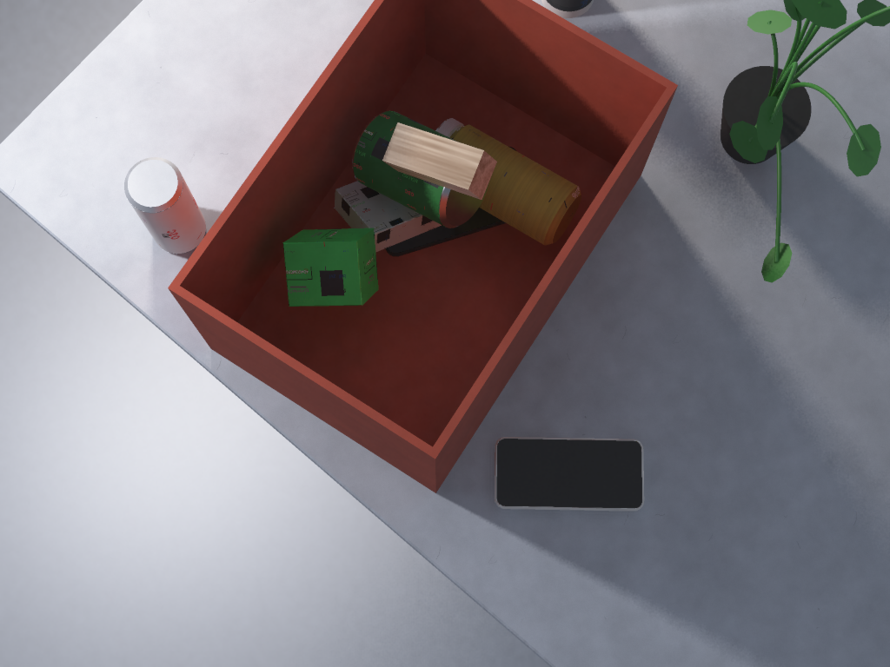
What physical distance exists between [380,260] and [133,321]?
100.0cm

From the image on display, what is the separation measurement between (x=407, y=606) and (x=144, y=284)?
3.124 ft

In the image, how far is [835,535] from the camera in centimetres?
129.8

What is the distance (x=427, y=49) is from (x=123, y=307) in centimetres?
102.9

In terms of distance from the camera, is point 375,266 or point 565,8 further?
point 565,8

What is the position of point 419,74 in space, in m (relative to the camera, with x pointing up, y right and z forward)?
(0.264, -0.026, 1.404)

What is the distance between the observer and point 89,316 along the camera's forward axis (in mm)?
2253

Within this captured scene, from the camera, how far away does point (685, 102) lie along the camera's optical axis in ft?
4.598

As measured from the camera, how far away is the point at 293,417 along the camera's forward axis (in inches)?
52.08

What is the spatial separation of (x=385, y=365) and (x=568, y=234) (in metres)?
0.224

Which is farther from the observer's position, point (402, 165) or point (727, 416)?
point (727, 416)

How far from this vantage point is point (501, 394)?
4.360 feet

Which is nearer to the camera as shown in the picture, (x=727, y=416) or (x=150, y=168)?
(x=150, y=168)

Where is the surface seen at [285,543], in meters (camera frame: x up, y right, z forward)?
(-0.330, -0.251, 2.167)

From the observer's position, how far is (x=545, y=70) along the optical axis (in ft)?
4.197

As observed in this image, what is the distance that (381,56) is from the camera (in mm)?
1273

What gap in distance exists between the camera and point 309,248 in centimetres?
123.0
